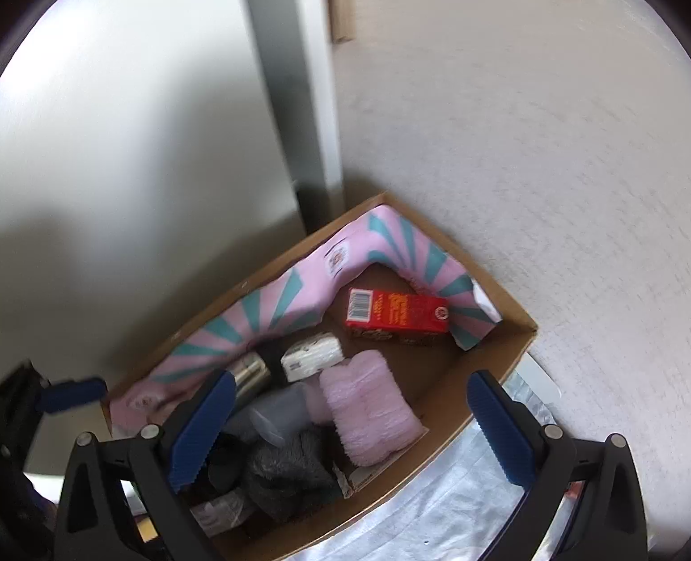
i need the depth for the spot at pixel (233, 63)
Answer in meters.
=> The camera is 0.117 meters from the spot at pixel (233, 63).
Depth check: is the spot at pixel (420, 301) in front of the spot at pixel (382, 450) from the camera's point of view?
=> nope
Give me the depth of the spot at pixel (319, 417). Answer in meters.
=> It's about 0.174 meters away.
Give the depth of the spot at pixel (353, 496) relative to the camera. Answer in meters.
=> I'd estimate 0.128 meters.
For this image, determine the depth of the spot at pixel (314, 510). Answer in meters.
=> I'd estimate 0.138 meters.
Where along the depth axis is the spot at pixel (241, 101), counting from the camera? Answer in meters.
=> 0.143 meters from the camera.
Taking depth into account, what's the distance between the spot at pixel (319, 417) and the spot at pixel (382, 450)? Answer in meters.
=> Somewhere around 0.051 meters.
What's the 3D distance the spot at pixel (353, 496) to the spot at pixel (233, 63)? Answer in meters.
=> Roughly 0.271 meters.
